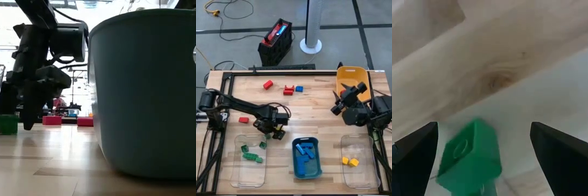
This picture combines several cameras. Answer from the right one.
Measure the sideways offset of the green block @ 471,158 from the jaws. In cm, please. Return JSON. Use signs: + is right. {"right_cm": -0.7}
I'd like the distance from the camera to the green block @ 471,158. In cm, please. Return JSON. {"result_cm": 8.9}
